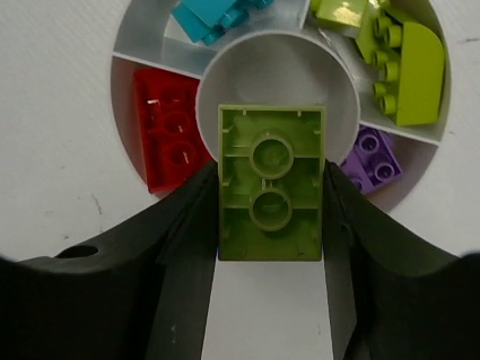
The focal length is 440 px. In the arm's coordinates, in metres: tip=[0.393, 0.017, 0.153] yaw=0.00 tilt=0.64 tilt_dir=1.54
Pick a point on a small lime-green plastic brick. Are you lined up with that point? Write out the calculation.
Small lime-green plastic brick: pixel (272, 146)
Going straight down, the gripper lands at: (273, 170)
Error right in the picture ≈ 0.000 m
Error up in the picture ≈ 0.012 m
Picture right, in the arm's axes = (cos(yaw), sin(yaw)) = (cos(0.00), sin(0.00)) = (1.000, 0.000)
Picture up, in the arm's axes = (-sin(yaw), cos(yaw)) = (0.000, 1.000)
Move = error right · picture right + error up · picture up = 0.000 · (1.000, 0.000) + 0.012 · (0.000, 1.000) = (0.000, 0.012) m
New position = tip + move = (0.393, 0.017) + (0.000, 0.012) = (0.393, 0.029) m
Length of the move = √(0.000² + 0.012²) = 0.012 m
Lined up (within 0.02 m)? 0.012 < 0.02, so yes
